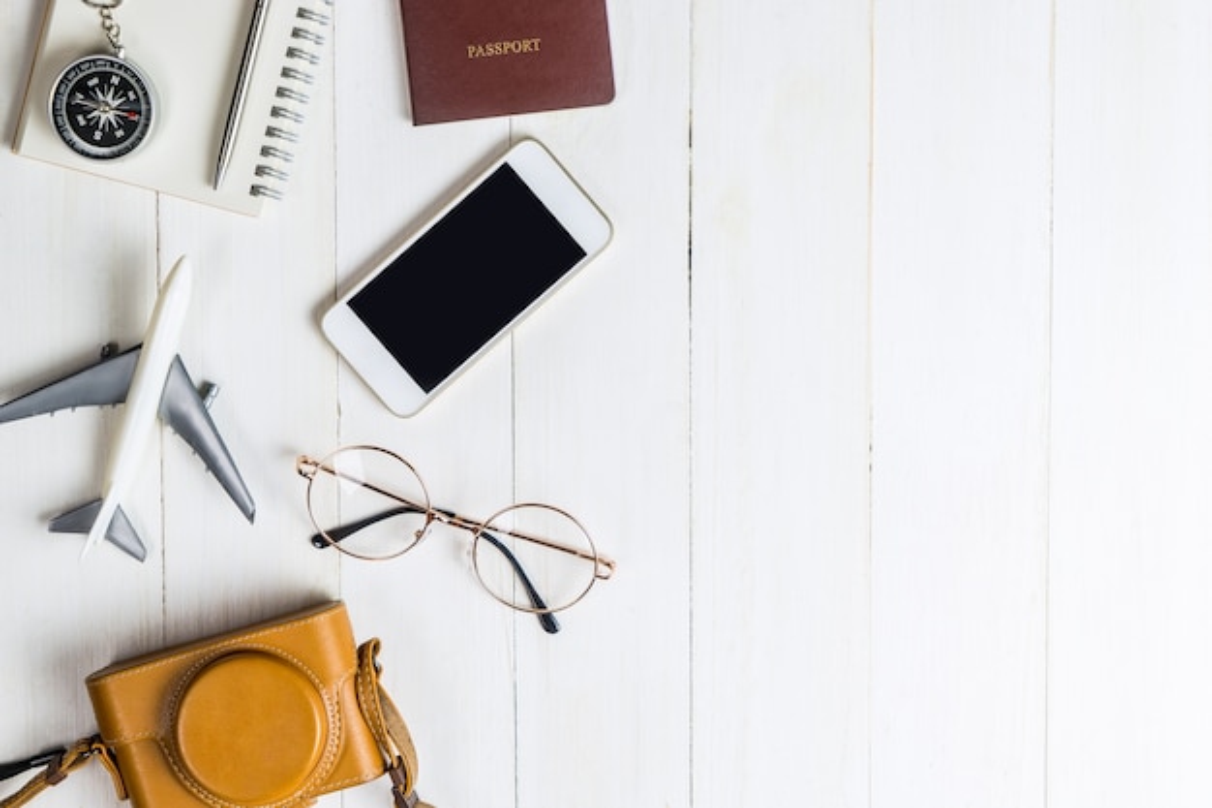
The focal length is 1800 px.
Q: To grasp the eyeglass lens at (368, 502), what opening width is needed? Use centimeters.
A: 5.2 cm
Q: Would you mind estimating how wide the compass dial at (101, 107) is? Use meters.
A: 0.042 m
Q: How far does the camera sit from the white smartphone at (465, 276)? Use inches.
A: 29.7 in
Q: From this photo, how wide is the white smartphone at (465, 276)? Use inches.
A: 2.2 in
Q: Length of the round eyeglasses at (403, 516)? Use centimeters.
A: 14.1 cm
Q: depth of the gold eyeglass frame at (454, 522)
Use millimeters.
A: 759 mm
